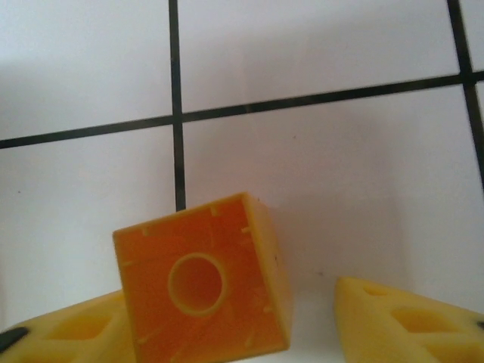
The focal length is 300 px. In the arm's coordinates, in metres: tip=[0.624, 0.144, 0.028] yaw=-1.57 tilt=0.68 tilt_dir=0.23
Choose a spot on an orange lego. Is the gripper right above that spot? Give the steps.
Orange lego: at (200, 291)
Going straight down, the gripper lands at: (248, 294)
Offset right in the picture ≈ -0.006 m
Offset up in the picture ≈ 0.005 m
Picture right, in the arm's axes = (cos(yaw), sin(yaw)) = (cos(-1.57), sin(-1.57)) = (0.001, -1.000)
Picture up, in the arm's axes = (-sin(yaw), cos(yaw)) = (1.000, 0.001)
Move = offset right × picture right + offset up × picture up = -0.006 × (0.001, -1.000) + 0.005 × (1.000, 0.001) = (0.005, 0.006) m
New position = tip + move = (0.624, 0.144) + (0.005, 0.006) = (0.629, 0.150) m
Length of the move = √(0.005² + 0.006²) = 0.008 m
Lined up (within 0.02 m)? 0.008 < 0.02, so yes
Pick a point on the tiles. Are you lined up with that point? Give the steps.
Tiles: at (318, 174)
Going straight down, the gripper lands at: (248, 294)
Offset right in the picture ≈ 0.024 m
Offset up in the picture ≈ 0.039 m
Picture right, in the arm's axes = (cos(yaw), sin(yaw)) = (cos(-1.57), sin(-1.57)) = (0.001, -1.000)
Picture up, in the arm's axes = (-sin(yaw), cos(yaw)) = (1.000, 0.001)
Move = offset right × picture right + offset up × picture up = 0.024 × (0.001, -1.000) + 0.039 × (1.000, 0.001) = (0.039, -0.024) m
New position = tip + move = (0.624, 0.144) + (0.039, -0.024) = (0.663, 0.120) m
Length of the move = √(0.039² + (-0.024)²) = 0.046 m
Lined up (within 0.02 m)? 0.046 ≥ 0.02, so no
